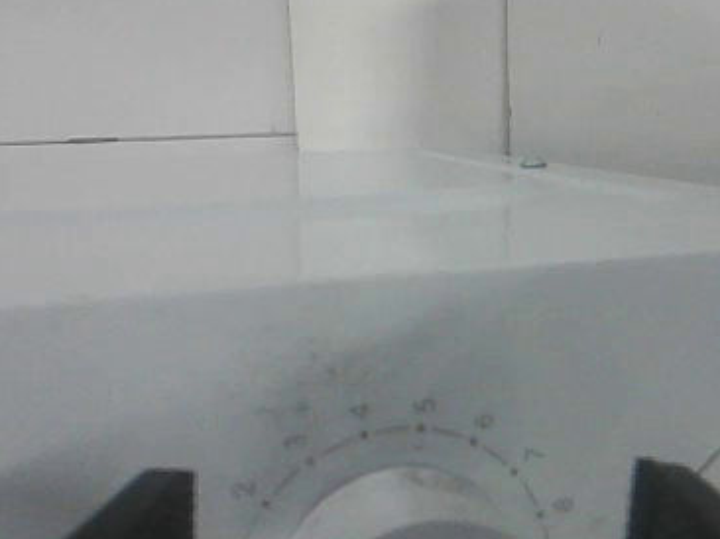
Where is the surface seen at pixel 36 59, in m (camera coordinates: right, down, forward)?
(-0.285, -0.185, 0.891)

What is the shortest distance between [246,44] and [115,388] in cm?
82.5

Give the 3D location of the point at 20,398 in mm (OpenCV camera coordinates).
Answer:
(-44, 17, 130)

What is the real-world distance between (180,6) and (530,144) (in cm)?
60.8

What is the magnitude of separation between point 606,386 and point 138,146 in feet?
2.679

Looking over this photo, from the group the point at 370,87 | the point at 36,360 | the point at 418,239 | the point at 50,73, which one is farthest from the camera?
the point at 50,73

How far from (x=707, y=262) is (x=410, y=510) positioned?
2.34 inches

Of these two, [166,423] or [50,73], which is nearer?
[166,423]

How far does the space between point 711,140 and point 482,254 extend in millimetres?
128

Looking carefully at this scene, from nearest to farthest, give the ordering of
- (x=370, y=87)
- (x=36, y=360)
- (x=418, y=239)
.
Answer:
(x=36, y=360), (x=418, y=239), (x=370, y=87)

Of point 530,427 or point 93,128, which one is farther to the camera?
point 93,128

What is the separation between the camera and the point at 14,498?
13.2 centimetres

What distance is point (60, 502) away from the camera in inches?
5.26

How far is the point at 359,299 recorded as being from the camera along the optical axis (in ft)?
0.450

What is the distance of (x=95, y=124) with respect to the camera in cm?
90.9

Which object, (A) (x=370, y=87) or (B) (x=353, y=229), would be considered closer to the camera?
(B) (x=353, y=229)

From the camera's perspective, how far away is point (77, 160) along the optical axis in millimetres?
904

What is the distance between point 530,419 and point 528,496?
1.2cm

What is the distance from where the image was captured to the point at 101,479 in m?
0.134

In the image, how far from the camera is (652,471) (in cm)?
11.2

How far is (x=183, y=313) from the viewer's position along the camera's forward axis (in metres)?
0.133

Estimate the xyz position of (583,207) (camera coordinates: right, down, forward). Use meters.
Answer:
(0.046, -0.013, 0.199)

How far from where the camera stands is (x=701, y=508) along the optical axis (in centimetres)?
10.1
